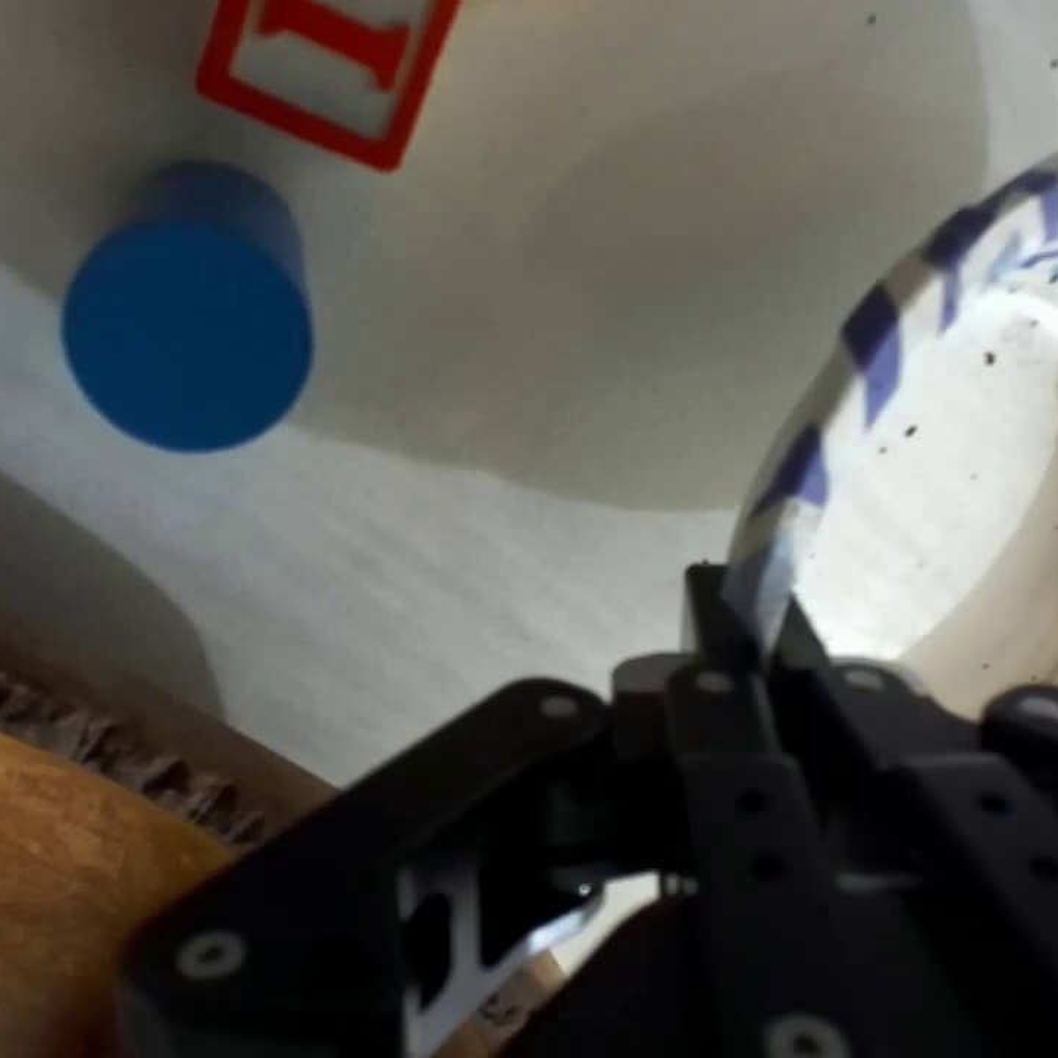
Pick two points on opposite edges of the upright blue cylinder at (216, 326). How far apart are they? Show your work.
Actual size ≈ 3.0 cm
Endpoints: (106, 234), (297, 394)
Size in pixels = √((297 − 106)² + (394 − 234)²) = 249 px
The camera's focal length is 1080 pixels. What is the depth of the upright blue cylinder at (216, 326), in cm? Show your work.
Distance from the camera = focal length × actual size ÷ size in pixels = 1080 × 3.0 ÷ 249 = 13.0 cm
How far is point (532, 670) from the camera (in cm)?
23.9
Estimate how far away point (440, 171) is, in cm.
19.0
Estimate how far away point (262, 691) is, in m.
0.226
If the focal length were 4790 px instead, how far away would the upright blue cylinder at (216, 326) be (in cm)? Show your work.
Distance from the camera = focal length × actual size ÷ size in pixels = 4790 × 3.0 ÷ 249 = 57.7 cm
